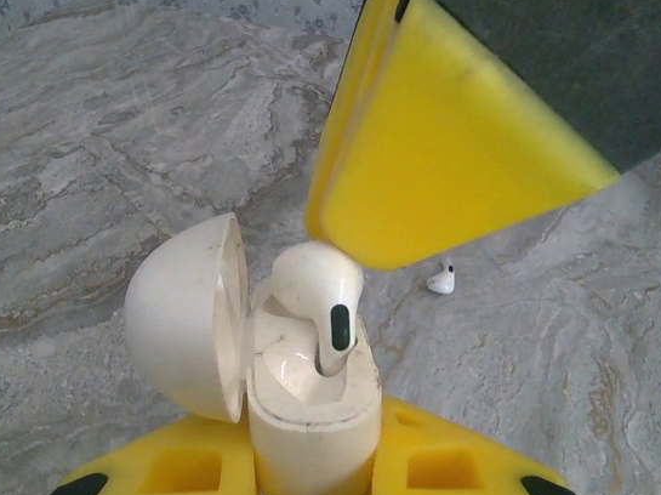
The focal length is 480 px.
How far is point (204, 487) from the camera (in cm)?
7.5
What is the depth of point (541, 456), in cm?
22.7
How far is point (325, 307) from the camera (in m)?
0.074
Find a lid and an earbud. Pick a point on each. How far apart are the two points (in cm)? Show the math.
Lid: at (184, 302), depth ≈ 7.0 cm
Earbud: at (317, 279), depth ≈ 7.5 cm
Difference across the image ≈ 2.0 cm
Depth difference = 7.5 − 7.0 = 0.5 cm
Straight-line distance = √(difference across the image² + depth difference²) = √(2.0² + 0.5²) = 2.1 cm
